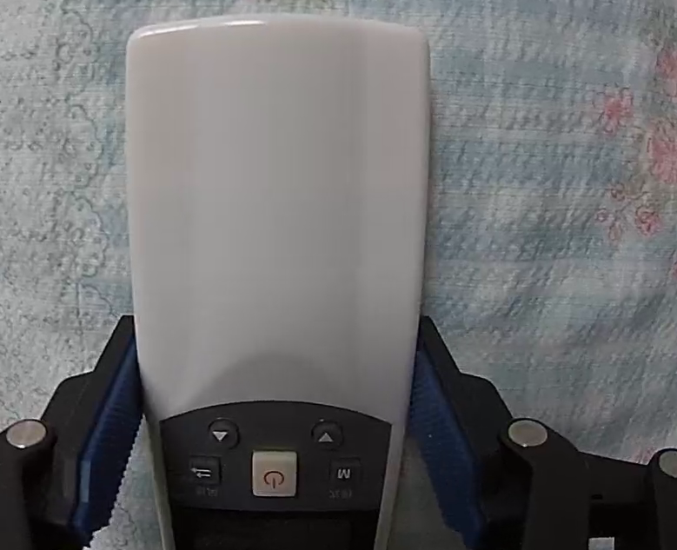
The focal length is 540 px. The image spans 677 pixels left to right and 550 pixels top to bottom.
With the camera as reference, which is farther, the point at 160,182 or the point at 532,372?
the point at 532,372

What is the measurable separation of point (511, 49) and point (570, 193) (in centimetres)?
3.5

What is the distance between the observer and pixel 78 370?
0.121 meters

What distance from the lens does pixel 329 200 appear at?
9.6 centimetres

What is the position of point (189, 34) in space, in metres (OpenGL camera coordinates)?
(-0.026, 0.042, -0.085)

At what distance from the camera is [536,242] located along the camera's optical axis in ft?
0.380

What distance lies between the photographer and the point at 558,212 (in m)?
0.114

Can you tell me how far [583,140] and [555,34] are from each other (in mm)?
25

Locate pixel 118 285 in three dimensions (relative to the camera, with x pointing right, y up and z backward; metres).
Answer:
(-0.050, -0.003, -0.114)

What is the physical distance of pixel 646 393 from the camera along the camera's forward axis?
0.130 meters

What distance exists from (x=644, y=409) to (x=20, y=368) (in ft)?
0.557

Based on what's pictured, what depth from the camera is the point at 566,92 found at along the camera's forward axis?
10.7cm

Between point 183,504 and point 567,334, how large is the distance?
99mm

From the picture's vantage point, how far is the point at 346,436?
0.365 ft

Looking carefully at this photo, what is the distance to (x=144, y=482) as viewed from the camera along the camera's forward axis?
131mm

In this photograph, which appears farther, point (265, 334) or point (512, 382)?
point (512, 382)

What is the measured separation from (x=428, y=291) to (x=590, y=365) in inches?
1.97

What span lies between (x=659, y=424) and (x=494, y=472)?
91 mm

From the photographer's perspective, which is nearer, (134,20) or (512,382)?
(134,20)

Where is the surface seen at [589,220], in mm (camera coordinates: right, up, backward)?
(60, 11, -116)

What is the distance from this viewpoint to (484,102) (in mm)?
107
